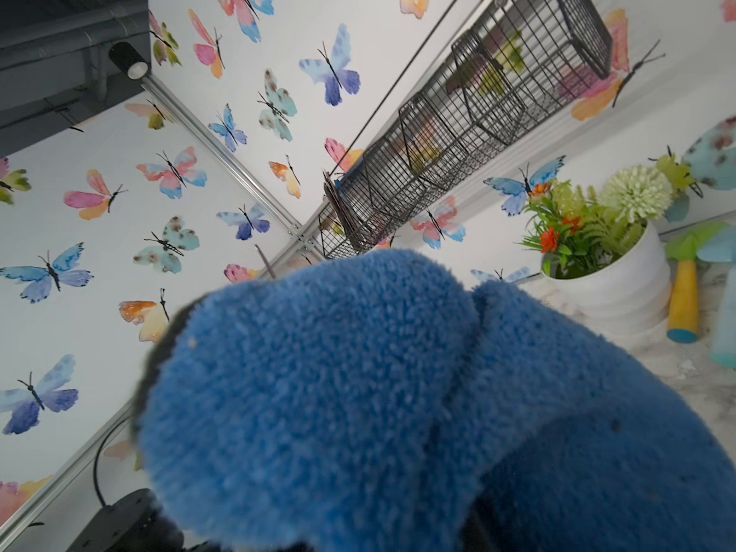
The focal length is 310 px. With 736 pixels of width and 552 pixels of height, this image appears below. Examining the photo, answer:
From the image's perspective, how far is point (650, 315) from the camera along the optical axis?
0.333 metres

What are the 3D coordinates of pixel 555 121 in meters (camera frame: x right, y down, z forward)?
(0.286, -0.219, 0.443)

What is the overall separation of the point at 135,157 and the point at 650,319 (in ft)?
3.647

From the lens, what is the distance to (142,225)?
823 mm

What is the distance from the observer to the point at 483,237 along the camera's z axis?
0.649 m

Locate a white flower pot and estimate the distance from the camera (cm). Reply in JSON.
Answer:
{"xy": [617, 296], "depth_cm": 32.5}

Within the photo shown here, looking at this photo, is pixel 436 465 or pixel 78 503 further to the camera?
pixel 78 503

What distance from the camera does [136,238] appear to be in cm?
81.1

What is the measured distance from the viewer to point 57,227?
74.9 centimetres

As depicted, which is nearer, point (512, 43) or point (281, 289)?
point (281, 289)

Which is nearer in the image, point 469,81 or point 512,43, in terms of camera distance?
point 512,43

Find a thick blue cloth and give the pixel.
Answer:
(383, 405)

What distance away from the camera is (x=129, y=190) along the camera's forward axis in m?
0.826

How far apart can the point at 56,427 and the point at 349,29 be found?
88.9cm

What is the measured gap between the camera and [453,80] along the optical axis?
0.457 metres

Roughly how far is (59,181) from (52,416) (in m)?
0.475

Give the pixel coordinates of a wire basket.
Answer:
[469, 119]

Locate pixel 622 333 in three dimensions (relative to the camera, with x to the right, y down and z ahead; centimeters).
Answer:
(32.6, 6.9, 36.6)

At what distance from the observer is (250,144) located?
2.821ft

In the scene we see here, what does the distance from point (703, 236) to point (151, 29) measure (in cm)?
113.9
